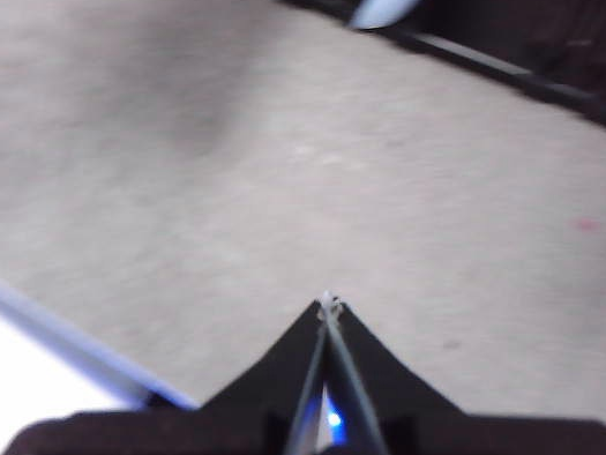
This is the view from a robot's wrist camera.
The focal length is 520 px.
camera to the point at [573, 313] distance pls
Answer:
About 0.369m.
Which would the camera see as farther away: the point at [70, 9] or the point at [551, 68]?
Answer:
The point at [70, 9].
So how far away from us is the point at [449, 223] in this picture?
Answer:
About 0.403m.
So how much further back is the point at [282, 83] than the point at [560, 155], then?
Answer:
About 0.066m.
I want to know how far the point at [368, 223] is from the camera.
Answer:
About 0.417m.
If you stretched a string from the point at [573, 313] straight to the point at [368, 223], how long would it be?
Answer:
About 0.163m.
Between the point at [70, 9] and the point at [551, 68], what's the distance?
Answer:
About 0.457m.
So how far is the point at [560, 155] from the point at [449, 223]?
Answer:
About 0.102m.
